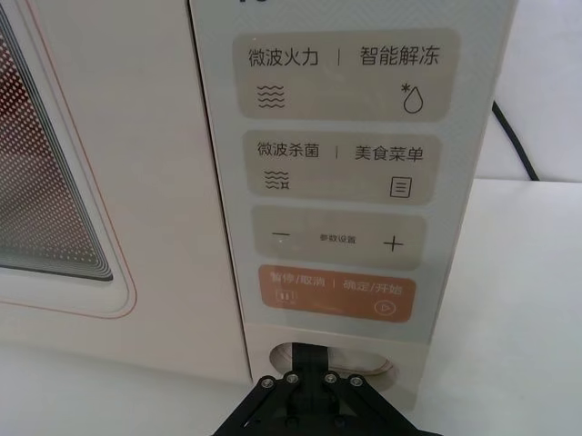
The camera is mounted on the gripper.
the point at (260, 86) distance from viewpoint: 4.0 inches.
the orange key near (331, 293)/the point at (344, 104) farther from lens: The orange key near (331, 293).
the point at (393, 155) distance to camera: 4.1 inches.
